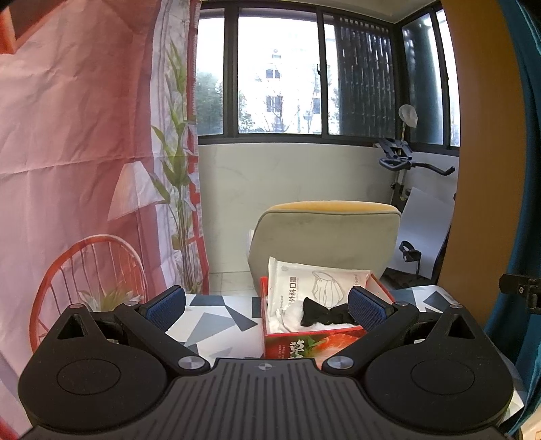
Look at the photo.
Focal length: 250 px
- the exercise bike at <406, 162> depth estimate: 1098 millimeters
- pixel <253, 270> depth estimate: 747 millimeters
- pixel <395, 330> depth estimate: 71 millimeters
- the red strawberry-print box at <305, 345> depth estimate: 409 millimeters
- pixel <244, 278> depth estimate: 1780 millimeters
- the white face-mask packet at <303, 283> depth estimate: 577 millimeters
